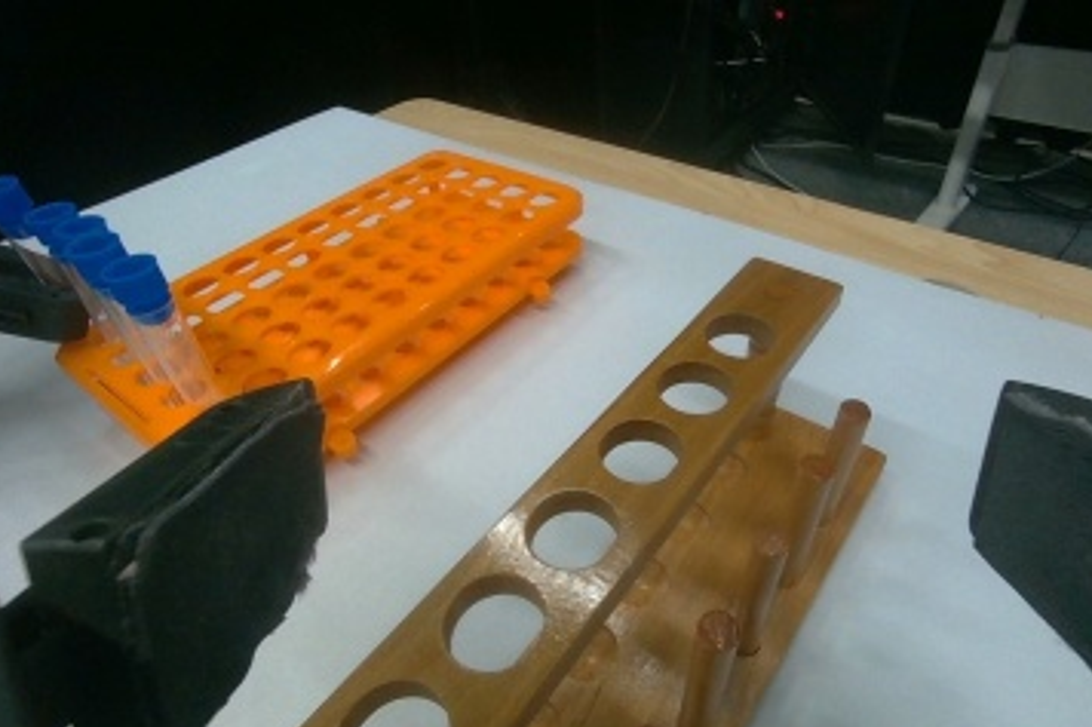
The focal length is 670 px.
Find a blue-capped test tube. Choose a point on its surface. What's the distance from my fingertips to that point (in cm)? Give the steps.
Where the fingertips would meet: pixel (631, 406), depth: about 11.2 cm
Blue-capped test tube: pixel (133, 277), depth: about 20.6 cm
Ahead = object depth - fingertip depth = 20.6 - 11.2 = 9.4 cm
Right of the fingertips: about -14.7 cm
Down from the fingertips: about -3.4 cm
Total distance = sqrt(ahead^2 + right^2 + down^2) = sqrt(9.4^2 + (-14.7)^2 + (-3.4)^2) = 17.8 cm
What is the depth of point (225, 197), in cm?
50.4
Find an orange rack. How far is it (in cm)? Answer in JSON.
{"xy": [351, 299], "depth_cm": 30.9}
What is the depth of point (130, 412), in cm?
26.0
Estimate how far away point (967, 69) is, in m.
1.863
